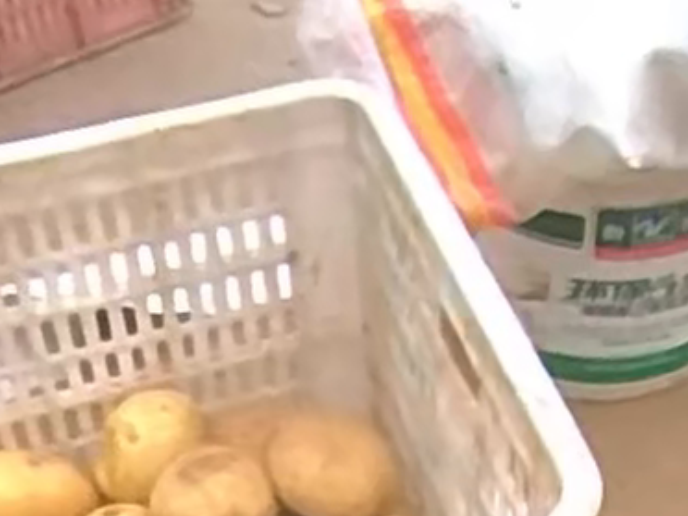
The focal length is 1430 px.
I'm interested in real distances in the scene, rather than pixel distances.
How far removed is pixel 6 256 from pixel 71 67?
59.8 cm

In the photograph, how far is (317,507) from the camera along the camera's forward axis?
82.1 centimetres

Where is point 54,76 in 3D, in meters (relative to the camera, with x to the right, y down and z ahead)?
(-0.282, -0.177, 1.396)

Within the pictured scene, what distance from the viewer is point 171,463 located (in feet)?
2.749

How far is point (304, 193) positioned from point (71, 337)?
166 millimetres

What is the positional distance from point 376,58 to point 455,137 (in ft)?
0.217

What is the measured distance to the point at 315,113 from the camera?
0.789 meters

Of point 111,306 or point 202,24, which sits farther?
point 202,24

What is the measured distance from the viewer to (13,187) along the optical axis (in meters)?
0.773

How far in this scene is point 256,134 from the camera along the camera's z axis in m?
0.791

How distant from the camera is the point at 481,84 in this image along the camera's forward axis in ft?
2.600

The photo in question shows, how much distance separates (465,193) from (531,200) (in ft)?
0.125

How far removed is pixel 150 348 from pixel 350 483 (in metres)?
0.156

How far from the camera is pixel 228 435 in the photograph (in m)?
0.845

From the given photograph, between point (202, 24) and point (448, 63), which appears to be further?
point (202, 24)

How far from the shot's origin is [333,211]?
83.5cm

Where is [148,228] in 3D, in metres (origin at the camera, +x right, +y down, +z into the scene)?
(-0.112, -0.017, 0.826)

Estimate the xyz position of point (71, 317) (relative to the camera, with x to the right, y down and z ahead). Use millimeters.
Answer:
(-160, 35, 848)

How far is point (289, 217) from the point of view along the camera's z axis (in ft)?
2.747

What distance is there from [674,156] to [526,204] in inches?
3.42
